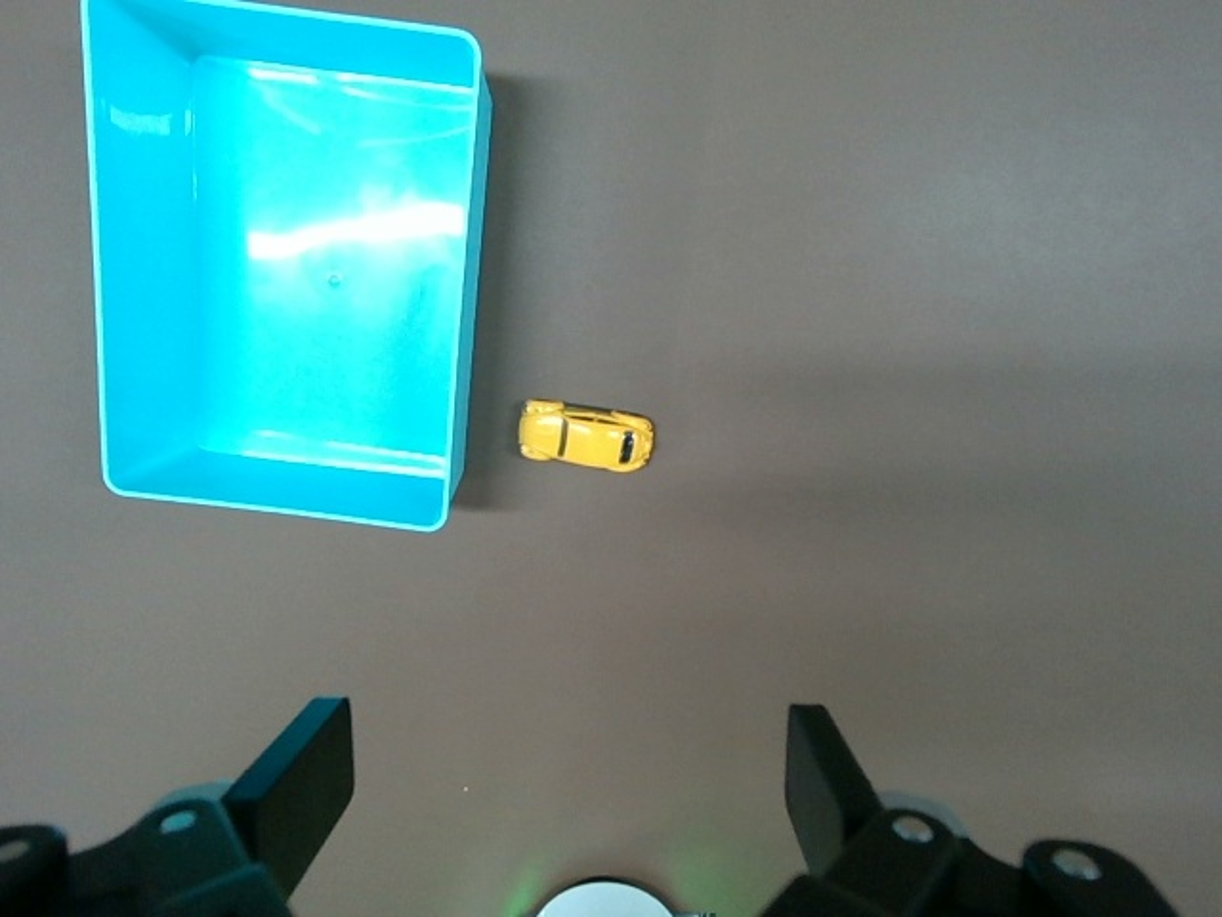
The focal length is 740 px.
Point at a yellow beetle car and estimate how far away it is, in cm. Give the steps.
Position in the image: (596, 438)
Edges: (521, 427), (651, 446)
Apparent size = √((651 − 521)² + (446 − 427)²) = 131 px
Physical size ≈ 10.3 cm
Depth = focal length × physical size / apparent size = 740 × 10.3 / 131 = 58.2 cm
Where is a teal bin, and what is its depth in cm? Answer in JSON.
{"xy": [291, 157], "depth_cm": 55.3}
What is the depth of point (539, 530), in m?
0.62
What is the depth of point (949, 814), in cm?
67.5
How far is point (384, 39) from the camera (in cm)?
47.0
